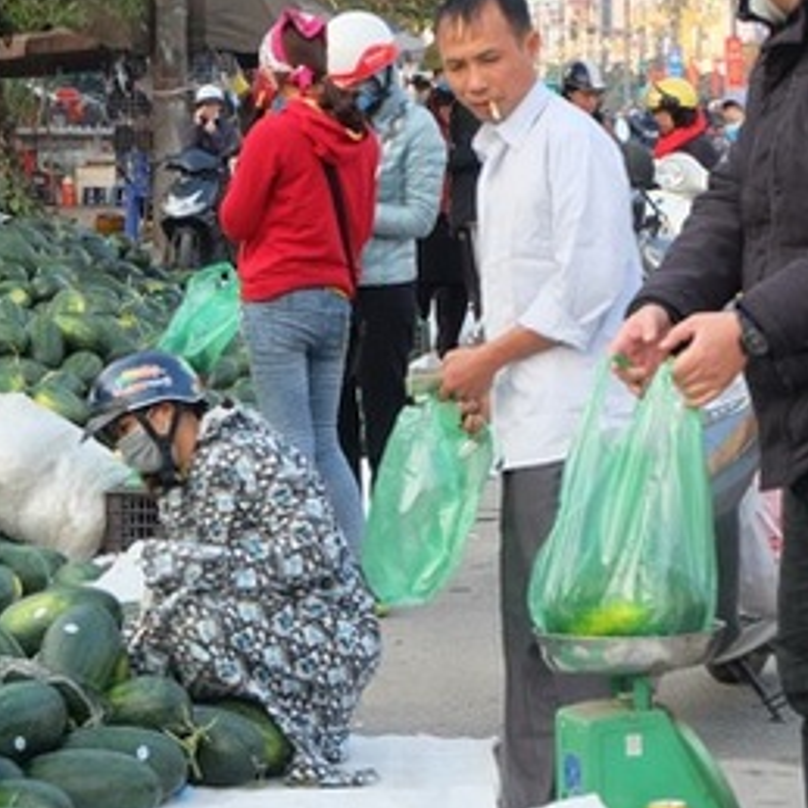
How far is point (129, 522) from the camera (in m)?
9.758
